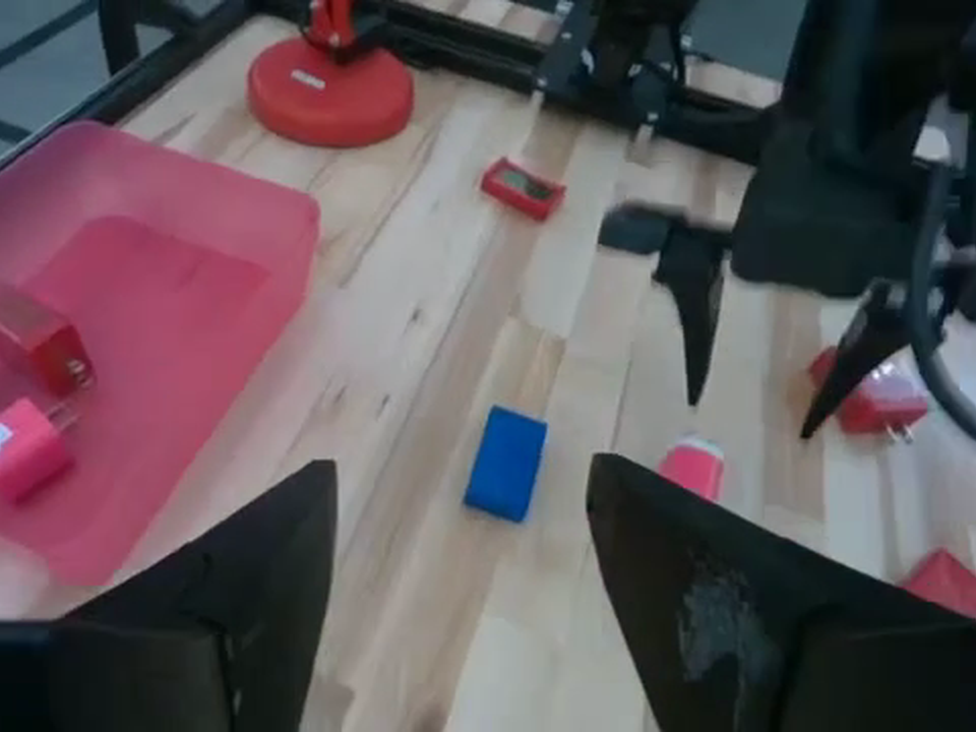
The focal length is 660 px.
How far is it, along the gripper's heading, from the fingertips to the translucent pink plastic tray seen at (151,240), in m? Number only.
0.379
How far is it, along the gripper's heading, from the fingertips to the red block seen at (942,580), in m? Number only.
0.209
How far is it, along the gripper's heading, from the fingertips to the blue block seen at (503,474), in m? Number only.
0.234
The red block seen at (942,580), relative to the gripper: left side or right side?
right
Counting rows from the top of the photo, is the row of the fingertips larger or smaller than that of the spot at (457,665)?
smaller
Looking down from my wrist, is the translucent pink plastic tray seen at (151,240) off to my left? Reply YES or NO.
YES
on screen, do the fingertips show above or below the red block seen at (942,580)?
above
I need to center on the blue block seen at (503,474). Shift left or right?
right
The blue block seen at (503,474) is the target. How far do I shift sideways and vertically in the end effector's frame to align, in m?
0.041 right, 0.126 down
